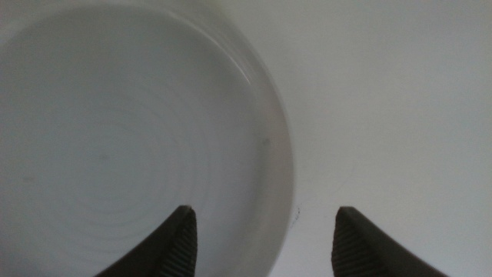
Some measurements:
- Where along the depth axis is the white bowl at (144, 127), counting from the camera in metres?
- 0.175 meters or so.
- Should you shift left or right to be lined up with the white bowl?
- Confirmed: left.
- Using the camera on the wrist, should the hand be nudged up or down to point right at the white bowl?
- Up, in the image.
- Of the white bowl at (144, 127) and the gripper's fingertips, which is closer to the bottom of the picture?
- The gripper's fingertips are closer to the bottom edge than the white bowl at (144, 127).
